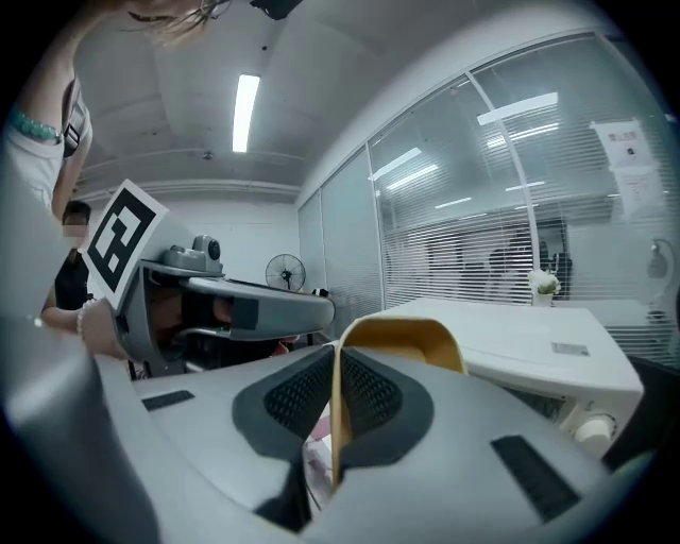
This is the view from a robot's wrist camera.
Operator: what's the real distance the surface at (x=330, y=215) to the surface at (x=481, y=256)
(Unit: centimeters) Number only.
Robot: 173.8
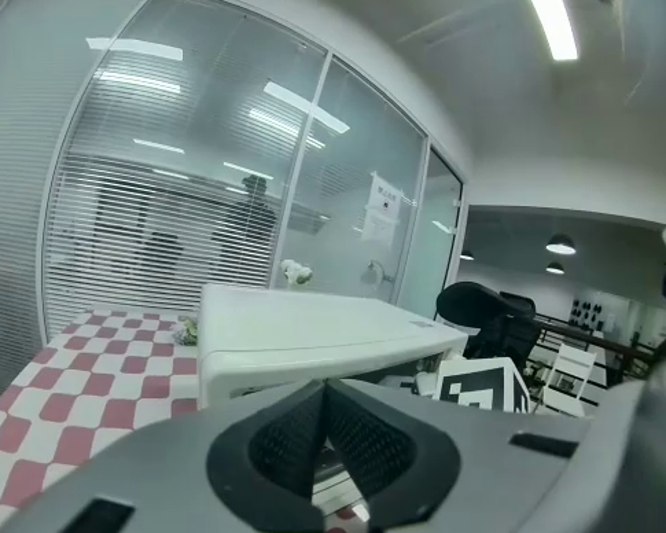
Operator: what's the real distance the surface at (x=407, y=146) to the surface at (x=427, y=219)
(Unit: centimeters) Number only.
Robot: 65.1
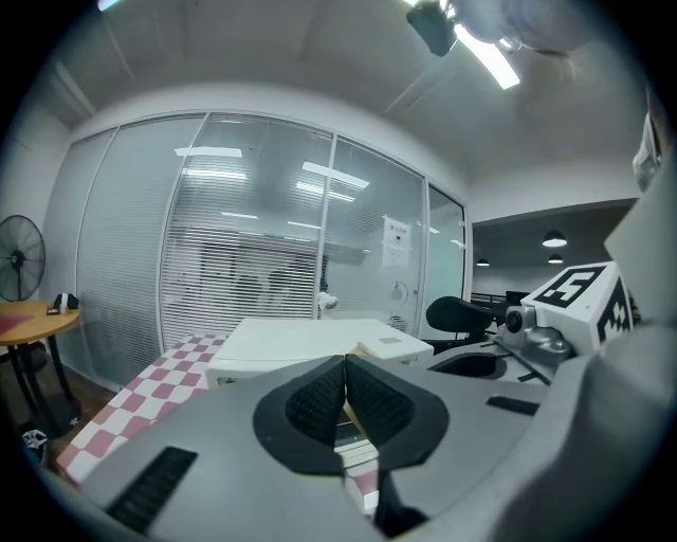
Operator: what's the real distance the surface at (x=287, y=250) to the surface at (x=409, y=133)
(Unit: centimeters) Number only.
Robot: 187.5
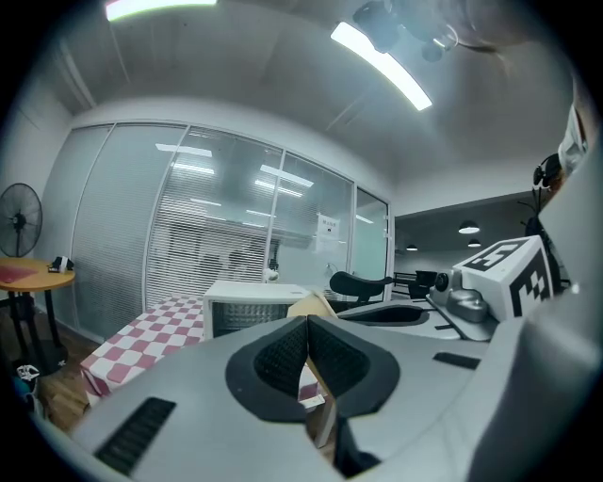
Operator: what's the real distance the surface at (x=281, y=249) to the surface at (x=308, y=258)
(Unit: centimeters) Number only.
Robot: 31.2
